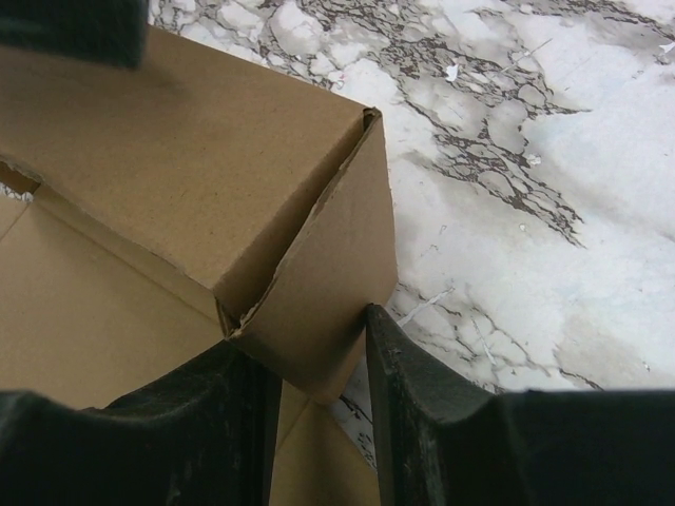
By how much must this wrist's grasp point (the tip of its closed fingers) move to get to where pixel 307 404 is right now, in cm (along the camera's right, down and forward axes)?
(-0.6, 3.4, 1.2)

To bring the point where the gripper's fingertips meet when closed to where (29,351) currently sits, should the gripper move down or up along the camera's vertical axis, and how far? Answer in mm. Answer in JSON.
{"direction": "down", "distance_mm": 22}

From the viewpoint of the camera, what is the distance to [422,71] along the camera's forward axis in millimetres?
204

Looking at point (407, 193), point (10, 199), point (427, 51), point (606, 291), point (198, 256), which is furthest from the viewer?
point (10, 199)

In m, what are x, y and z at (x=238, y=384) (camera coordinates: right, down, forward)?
(-0.019, 0.025, 0.087)

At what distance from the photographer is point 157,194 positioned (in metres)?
0.087

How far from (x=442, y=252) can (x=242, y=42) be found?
0.496 feet

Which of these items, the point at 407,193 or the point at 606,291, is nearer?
the point at 606,291

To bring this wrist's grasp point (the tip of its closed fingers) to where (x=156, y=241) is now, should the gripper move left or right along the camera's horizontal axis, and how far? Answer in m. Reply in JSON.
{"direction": "left", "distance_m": 0.028}

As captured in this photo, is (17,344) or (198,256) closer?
(198,256)

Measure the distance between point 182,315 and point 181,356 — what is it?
0.017 metres

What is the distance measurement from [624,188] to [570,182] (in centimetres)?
1.9

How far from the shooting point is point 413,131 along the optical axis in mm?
194

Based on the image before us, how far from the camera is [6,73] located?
0.367ft

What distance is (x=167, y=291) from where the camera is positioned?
0.623 ft

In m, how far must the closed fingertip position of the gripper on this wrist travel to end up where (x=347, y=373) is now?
0.022

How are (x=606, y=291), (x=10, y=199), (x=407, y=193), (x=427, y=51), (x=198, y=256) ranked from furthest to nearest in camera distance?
(x=10, y=199) → (x=427, y=51) → (x=407, y=193) → (x=606, y=291) → (x=198, y=256)

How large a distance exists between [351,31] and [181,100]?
0.148 meters

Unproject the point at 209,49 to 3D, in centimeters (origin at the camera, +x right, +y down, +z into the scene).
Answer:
(-3.0, -4.8, 10.7)

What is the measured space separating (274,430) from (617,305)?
0.395 ft

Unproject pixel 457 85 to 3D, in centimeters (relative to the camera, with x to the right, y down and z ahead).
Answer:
(5.2, -7.2, 19.8)

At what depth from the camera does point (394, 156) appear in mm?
191

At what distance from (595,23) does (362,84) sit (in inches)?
4.06

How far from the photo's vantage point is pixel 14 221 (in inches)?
8.74

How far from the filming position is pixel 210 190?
8.6 centimetres

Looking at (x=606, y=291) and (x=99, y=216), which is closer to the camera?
(x=99, y=216)

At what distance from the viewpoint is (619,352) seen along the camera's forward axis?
5.82 inches
